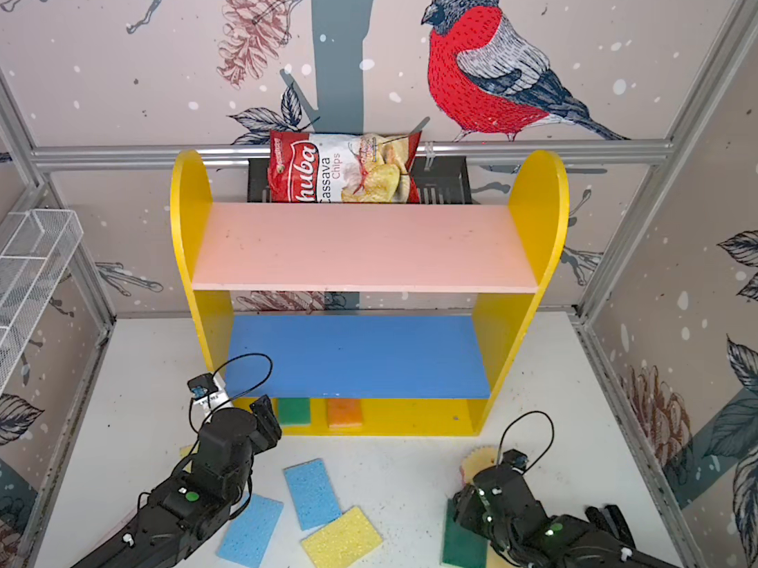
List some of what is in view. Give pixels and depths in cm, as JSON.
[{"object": "red cassava chips bag", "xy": [306, 168], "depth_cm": 88.4}, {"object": "yellow cellulose sponge", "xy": [343, 540], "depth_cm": 87.0}]
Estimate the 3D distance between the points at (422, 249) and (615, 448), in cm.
60.4
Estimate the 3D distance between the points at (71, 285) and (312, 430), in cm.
64.4
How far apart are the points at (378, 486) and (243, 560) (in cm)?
27.6
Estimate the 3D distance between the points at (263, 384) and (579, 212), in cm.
84.8
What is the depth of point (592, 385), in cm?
110.3
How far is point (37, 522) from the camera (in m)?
0.955
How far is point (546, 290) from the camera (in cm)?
70.7
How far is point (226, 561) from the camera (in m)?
0.856
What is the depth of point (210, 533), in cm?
60.3
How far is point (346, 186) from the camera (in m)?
0.890
